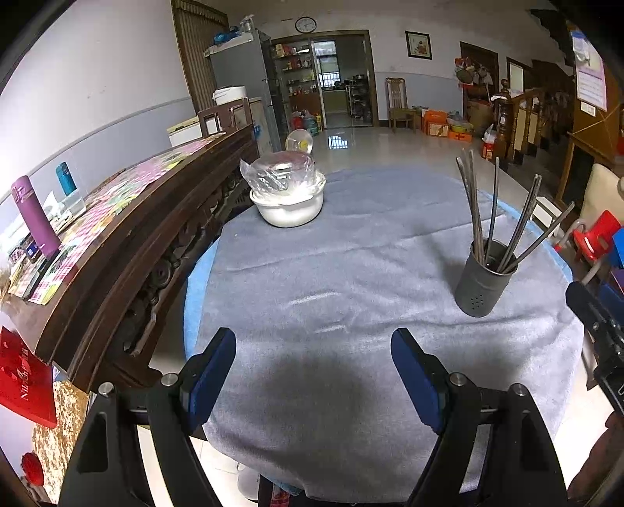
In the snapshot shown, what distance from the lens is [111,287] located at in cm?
28.2

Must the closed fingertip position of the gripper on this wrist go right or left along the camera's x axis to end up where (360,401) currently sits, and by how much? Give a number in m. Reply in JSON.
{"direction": "right", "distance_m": 0.062}

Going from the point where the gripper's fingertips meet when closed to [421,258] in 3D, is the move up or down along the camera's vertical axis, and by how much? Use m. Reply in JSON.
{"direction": "up", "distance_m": 0.052}

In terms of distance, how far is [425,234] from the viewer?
18.53 inches

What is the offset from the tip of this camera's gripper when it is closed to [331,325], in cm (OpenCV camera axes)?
(3.1, 5.1, 21.9)

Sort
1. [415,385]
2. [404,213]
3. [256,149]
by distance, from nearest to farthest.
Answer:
[415,385], [404,213], [256,149]

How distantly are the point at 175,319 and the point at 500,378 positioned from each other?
58.5 centimetres

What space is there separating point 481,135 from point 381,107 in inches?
79.69

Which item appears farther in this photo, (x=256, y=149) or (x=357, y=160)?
(x=357, y=160)

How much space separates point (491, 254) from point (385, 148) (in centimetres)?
311.6

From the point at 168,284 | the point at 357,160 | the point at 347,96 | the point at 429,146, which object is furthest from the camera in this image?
the point at 347,96

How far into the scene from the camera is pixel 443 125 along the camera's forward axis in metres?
3.135

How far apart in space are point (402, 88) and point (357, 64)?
43.20 inches

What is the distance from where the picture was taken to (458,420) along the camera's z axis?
52mm

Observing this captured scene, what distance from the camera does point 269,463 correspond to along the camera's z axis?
0.206 m

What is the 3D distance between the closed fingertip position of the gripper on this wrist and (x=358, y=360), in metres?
0.203

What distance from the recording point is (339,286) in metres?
0.403

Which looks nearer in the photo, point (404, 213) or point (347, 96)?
point (404, 213)

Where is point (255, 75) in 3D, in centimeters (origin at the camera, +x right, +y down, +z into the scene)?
(-63.6, -220.0, 202.5)

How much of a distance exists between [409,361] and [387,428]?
0.683ft

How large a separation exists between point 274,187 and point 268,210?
63mm

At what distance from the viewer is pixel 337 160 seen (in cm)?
263.7

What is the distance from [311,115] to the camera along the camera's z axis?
3.580 metres

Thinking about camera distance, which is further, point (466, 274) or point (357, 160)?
point (357, 160)

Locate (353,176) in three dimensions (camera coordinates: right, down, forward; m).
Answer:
(0.138, -0.300, 0.737)

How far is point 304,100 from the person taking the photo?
3574 mm

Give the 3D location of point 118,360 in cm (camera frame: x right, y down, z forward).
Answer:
(-31.5, 15.1, 27.5)
